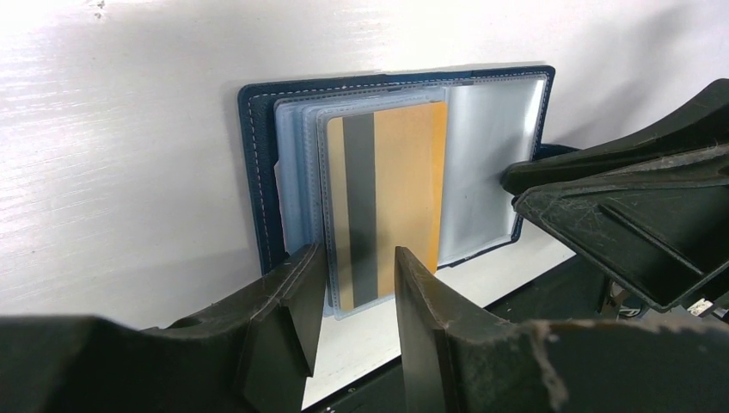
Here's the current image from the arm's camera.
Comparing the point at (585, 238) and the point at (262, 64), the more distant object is the point at (585, 238).
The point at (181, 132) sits 11.9 centimeters from the camera.
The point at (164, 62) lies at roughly 11.0 centimeters from the camera.
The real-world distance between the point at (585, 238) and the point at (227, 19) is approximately 17.1 centimeters.
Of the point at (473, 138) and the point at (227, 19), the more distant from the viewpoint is the point at (473, 138).
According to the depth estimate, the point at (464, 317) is 7.7 centimeters from the camera.
